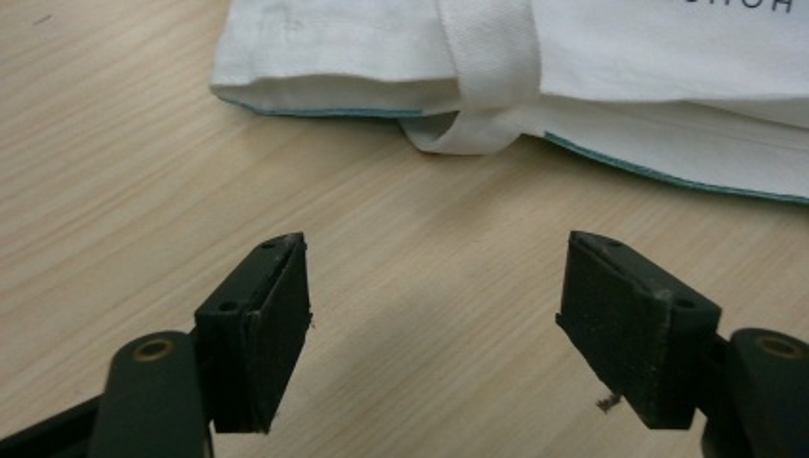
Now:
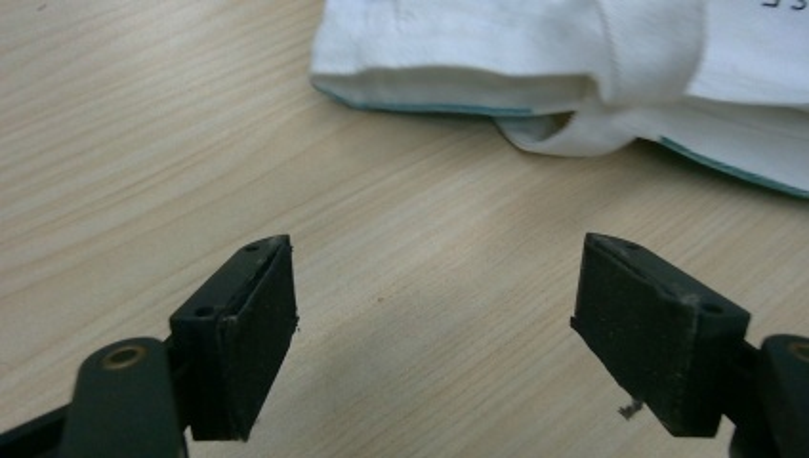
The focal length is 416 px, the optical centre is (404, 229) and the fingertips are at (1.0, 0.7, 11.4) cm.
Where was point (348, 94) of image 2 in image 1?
[256, 102]
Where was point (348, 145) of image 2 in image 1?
[271, 151]
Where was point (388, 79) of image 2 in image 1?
[291, 86]
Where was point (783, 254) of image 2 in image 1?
[705, 246]
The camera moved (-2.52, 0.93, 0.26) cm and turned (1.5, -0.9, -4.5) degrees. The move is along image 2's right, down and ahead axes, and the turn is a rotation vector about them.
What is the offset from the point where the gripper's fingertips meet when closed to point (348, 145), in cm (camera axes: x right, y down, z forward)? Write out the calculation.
Match in image 1: (271, 151)
Lens distortion: small
Without the rotation = (271, 151) rotated by (-1.5, 0.9, 4.5) degrees = (285, 153)
Shift in x = 285 - 348 = -63 px
Pixels from centre = 285 - 404 = -119 px
Depth = (focal length * move right - pixels from centre * move ahead) / shift = (416 * (-2.52) - (-119) * 0.26) / (-63) = (-1048.32 - (-30.94)) / (-63) = -1017.38 / (-63) = 16.1 cm
Right of the camera = (x - centre x) * depth / focal length = (348 - 404) * 16.1 / 416 = -2.2 cm
Down from the camera = (y - centre y) * depth / focal length = (145 - 229) * 16.1 / 416 = -3.3 cm
From the fingertips = (right, down, depth) - fingertips = (-2.2, -3.3, 16.1) - (1.0, 0.7, 11.4) = (-3.2, -4.0, 4.7) cm
Is that point where the fingertips would close? no
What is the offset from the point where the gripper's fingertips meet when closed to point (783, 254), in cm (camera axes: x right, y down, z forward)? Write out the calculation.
Match in image 1: (705, 246)
Lens distortion: small
Without the rotation = (705, 246) rotated by (-1.5, 0.9, 4.5) degrees = (713, 281)
Shift in x = 713 - 783 = -70 px
Pixels from centre = 713 - 404 = 309 px
Depth = (focal length * move right - pixels from centre * move ahead) / shift = (416 * (-2.52) - 309 * 0.26) / (-70) = (-1048.32 - 80.34) / (-70) = -1128.66 / (-70) = 16.1 cm
Right of the camera = (x - centre x) * depth / focal length = (783 - 404) * 16.1 / 416 = 14.7 cm
Down from the camera = (y - centre y) * depth / focal length = (254 - 229) * 16.1 / 416 = 1.0 cm
From the fingertips = (right, down, depth) - fingertips = (14.7, 1.0, 16.1) - (1.0, 0.7, 11.4) = (13.7, 0.3, 4.7) cm
Is that point where the fingertips would close? no
